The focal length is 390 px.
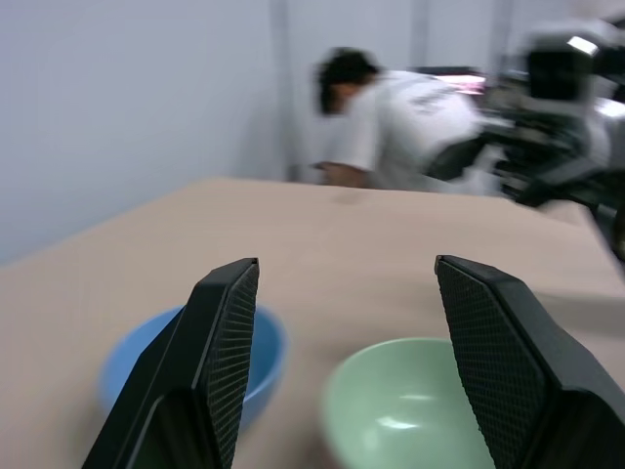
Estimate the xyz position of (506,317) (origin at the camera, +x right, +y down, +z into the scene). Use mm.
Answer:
(35, 15, 68)

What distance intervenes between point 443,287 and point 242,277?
52mm

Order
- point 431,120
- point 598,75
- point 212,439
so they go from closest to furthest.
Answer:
point 212,439 < point 598,75 < point 431,120

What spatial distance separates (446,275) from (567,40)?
22.6 cm

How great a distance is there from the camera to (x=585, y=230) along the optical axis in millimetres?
577

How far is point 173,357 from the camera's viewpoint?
62 millimetres

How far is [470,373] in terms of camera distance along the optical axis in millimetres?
82

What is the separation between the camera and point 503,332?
6.8 cm

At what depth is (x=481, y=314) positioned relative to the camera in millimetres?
77

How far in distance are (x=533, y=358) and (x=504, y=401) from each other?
0.48 inches

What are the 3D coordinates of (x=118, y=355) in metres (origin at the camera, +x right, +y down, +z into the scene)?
(-0.149, 0.092, 0.293)

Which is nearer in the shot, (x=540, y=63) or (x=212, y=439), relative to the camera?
(x=212, y=439)

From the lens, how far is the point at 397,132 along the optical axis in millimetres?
1013

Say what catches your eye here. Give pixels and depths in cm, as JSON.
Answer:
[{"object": "white shirt", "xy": [395, 123], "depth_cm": 101.5}]

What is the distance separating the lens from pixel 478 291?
7.8 centimetres

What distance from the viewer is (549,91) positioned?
247 mm

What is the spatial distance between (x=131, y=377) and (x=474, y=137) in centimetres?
29.2

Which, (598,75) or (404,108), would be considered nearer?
(598,75)
